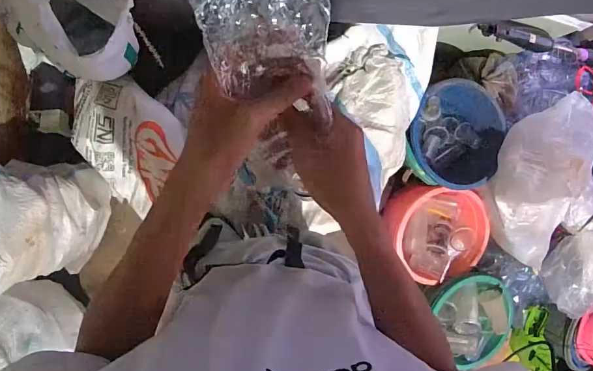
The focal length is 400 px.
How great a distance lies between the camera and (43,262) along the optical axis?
3.256ft

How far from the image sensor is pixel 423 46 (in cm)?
100.0

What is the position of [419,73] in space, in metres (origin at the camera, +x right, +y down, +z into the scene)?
(0.344, -0.308, 1.051)

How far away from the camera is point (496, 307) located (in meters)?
1.256

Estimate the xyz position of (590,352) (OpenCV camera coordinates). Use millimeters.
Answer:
(1187, 768, 1235)

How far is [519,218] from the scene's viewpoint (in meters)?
1.100

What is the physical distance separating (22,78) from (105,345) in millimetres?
1237

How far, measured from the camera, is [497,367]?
382 mm

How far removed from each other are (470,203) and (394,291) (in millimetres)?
1034

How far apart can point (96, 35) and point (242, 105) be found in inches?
41.24

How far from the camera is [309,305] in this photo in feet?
1.249

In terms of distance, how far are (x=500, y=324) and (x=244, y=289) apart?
1.212 meters

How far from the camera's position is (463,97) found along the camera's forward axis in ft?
4.114

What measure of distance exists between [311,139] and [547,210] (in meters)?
1.048

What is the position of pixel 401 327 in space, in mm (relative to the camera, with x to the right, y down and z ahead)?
(112, 161, 416)

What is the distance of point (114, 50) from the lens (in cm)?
71.1

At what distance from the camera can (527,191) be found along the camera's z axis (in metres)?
1.069

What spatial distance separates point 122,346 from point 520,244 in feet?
4.127
